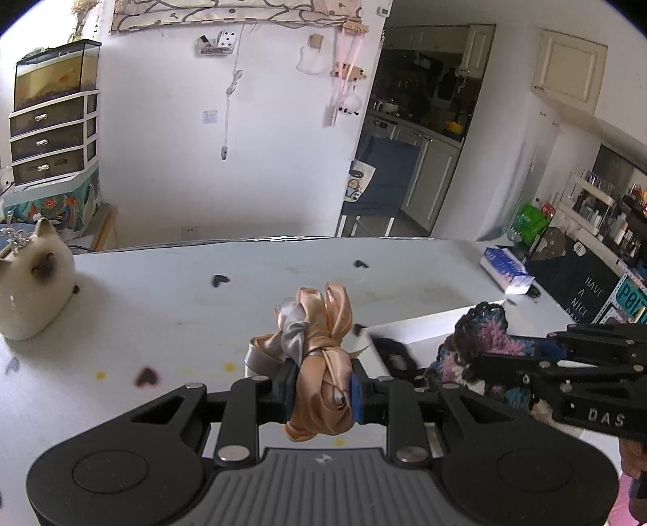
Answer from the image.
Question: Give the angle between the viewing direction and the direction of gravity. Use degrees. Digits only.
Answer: 57

